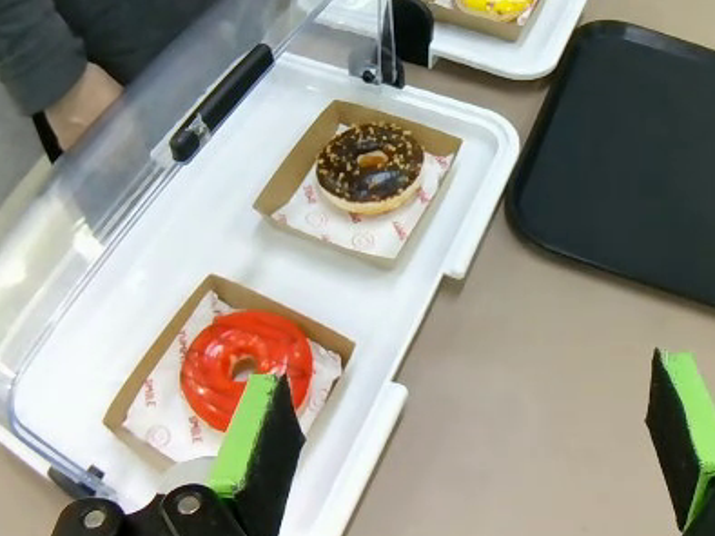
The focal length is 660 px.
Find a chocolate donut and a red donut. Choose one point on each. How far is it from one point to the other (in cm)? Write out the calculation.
Chocolate donut: pixel (369, 166), depth ≈ 55.6 cm
Red donut: pixel (264, 338), depth ≈ 43.9 cm
Gap across the image ≈ 13.8 cm
Depth gap = 55.6 - 43.9 = 11.7 cm
Straight-line distance = sqrt(gap across the image^2 + depth gap^2) = sqrt(13.8^2 + 11.7^2) = 18.1 cm
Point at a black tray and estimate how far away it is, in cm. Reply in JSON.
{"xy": [656, 175], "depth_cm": 60.0}
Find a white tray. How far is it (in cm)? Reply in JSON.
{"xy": [200, 229], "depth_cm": 53.4}
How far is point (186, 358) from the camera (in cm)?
43.0
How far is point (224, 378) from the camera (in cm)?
42.2
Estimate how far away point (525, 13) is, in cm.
73.1
